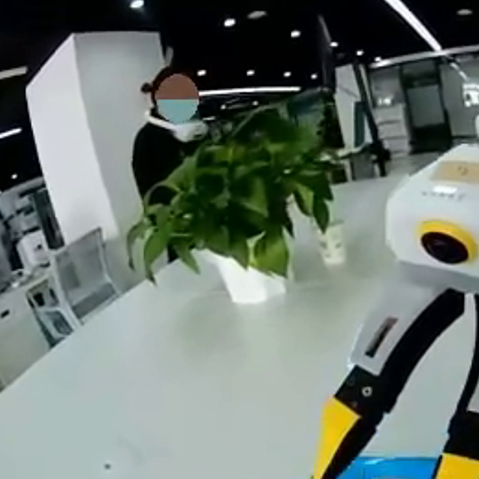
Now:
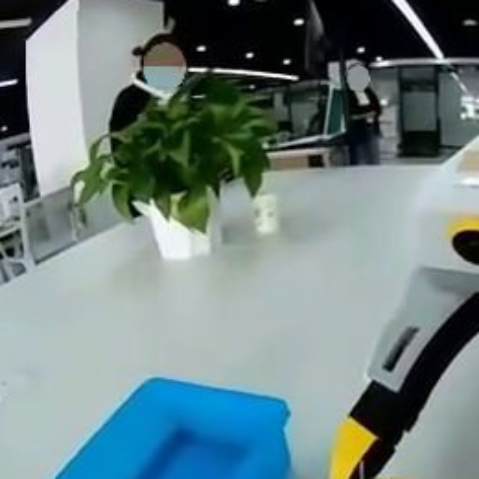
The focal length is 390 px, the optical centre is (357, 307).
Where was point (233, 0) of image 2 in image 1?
[228, 22]
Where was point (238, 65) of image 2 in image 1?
[240, 84]
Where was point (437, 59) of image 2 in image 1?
[435, 52]
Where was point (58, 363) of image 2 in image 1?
[167, 437]
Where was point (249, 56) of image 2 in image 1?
[250, 73]
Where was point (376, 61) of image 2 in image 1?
[376, 62]
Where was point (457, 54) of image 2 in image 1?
[455, 44]
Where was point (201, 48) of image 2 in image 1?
[202, 72]
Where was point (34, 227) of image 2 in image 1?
[64, 274]
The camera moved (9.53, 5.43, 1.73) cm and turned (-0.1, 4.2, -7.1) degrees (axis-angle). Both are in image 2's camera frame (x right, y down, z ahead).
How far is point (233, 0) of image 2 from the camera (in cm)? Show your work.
Match in image 1: (228, 22)
Lens distortion: too large to triangulate
Estimated depth ≈ 302.0 cm
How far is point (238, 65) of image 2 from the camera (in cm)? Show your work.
Match in image 1: (240, 84)
Lens distortion: too large to triangulate
Estimated depth ≈ 440.5 cm
